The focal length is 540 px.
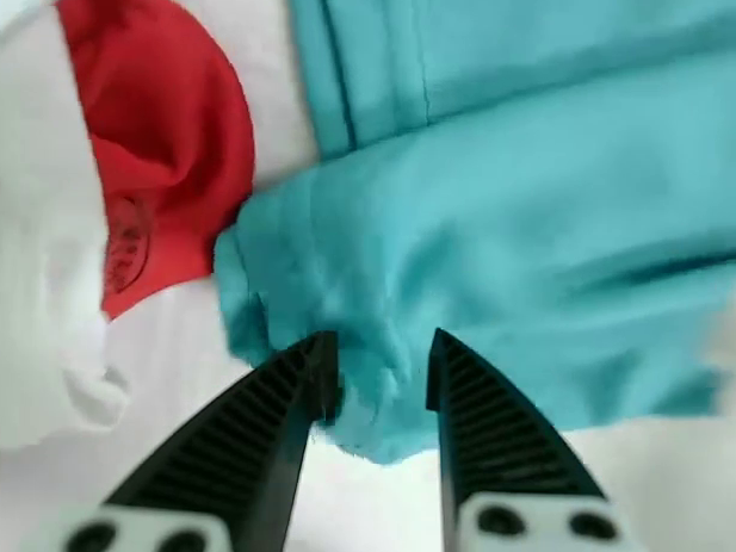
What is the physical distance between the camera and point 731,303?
167 mm

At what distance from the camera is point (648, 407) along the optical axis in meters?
0.18

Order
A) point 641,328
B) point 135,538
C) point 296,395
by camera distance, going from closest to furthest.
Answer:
point 135,538, point 296,395, point 641,328

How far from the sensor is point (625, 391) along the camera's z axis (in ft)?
0.57

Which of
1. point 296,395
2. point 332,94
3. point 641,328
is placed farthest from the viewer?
point 641,328

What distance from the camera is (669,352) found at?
172 millimetres

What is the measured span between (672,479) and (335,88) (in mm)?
184

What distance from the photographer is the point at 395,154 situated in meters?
0.14

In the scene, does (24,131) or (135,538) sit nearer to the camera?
(135,538)

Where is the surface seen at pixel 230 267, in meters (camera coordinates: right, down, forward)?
(-0.037, -0.002, 0.145)

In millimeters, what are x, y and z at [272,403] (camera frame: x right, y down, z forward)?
(-19, 25, 105)

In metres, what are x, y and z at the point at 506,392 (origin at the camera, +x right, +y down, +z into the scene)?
(0.027, 0.023, 0.105)

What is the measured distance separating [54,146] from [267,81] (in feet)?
0.17

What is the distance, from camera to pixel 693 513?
0.686ft

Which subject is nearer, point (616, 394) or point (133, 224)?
point (133, 224)

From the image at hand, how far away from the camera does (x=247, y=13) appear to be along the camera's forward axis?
0.421 ft

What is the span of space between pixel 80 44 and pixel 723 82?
0.15m

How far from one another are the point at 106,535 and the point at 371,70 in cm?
11.0

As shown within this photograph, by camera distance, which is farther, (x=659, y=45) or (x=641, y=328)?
(x=641, y=328)

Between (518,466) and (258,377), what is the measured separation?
0.05 m

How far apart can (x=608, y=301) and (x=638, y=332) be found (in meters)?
0.02

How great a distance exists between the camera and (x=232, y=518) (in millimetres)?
79

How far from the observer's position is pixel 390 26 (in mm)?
128
